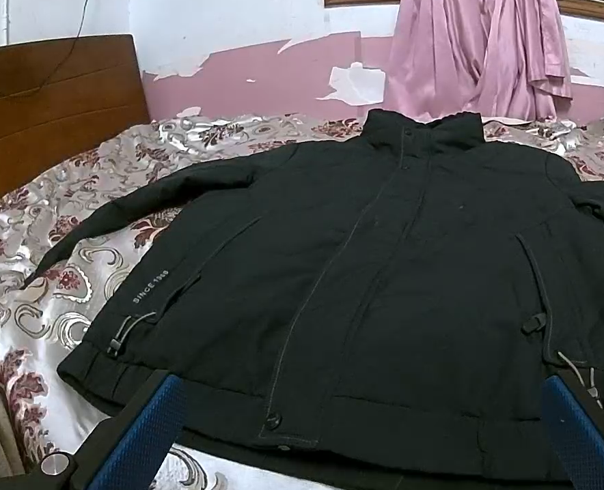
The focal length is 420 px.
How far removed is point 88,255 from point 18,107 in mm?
1000

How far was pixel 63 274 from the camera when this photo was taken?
0.437m

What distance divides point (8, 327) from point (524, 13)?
1565mm

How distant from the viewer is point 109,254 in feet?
1.575

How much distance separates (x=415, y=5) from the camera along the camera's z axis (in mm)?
1260

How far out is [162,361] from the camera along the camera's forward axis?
328 mm

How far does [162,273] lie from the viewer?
0.422 metres

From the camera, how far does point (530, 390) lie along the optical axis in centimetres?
21.2

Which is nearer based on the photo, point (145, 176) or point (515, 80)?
point (145, 176)

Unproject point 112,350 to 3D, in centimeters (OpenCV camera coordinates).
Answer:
(-17.4, 9.3, 34.5)

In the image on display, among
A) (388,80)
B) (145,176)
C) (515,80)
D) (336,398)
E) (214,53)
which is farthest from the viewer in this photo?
(214,53)

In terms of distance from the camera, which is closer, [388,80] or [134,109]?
[388,80]

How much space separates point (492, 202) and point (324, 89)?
3.976 ft

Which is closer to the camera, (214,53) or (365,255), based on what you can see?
(365,255)

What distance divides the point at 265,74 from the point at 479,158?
3.867ft

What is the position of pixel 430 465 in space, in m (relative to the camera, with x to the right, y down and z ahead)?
(0.071, 0.127, 0.209)

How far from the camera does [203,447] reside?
10.49 inches

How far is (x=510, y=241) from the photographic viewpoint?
0.352 m

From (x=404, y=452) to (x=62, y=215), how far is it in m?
0.898

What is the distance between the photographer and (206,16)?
1.522 metres

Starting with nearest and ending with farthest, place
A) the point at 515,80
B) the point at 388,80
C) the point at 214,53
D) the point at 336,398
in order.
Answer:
the point at 336,398
the point at 515,80
the point at 388,80
the point at 214,53

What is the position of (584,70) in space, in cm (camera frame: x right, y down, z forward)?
(98.5, -64.3, 115.8)

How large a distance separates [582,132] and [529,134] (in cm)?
23.9
